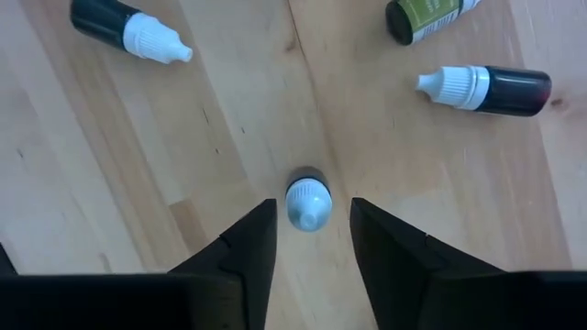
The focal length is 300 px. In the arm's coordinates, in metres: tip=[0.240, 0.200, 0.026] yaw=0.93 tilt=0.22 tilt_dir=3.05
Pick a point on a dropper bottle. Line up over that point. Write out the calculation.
Dropper bottle: at (307, 202)
Spot straight below the gripper: (319, 214)
Error right in the picture ≈ -0.005 m
Error up in the picture ≈ 0.006 m
Picture right, in the arm's axes = (cos(yaw), sin(yaw)) = (cos(0.93), sin(0.93)) = (0.598, 0.802)
Picture up, in the arm's axes = (-sin(yaw), cos(yaw)) = (-0.802, 0.598)
Move = error right × picture right + error up × picture up = -0.005 × (0.598, 0.802) + 0.006 × (-0.802, 0.598) = (-0.008, 0.000) m
New position = tip + move = (0.240, 0.200) + (-0.008, 0.000) = (0.232, 0.200) m
Distance to move = √((-0.008)² + 0.000²) = 0.008 m
Already lined up (within 0.02 m)? 0.008 < 0.02, so yes
